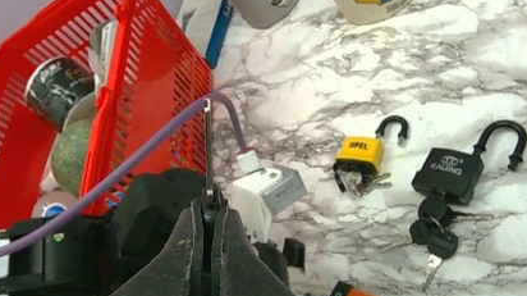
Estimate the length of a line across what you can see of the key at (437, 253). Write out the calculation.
Physical span ≈ 5.0 cm
Opposite edges: (426, 276), (449, 231)
Span in pixels = √((449 − 426)² + (276 − 231)²) = 51 px
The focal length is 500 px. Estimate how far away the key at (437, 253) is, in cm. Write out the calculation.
Distance = focal length × physical span ÷ span in pixels = 500 × 5.0 ÷ 51 = 49.0 cm
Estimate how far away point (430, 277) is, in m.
0.484
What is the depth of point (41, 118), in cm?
84.9
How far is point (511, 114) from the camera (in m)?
0.519
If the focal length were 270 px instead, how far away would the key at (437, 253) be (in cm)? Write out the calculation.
Distance = focal length × physical span ÷ span in pixels = 270 × 5.0 ÷ 51 = 26.5 cm
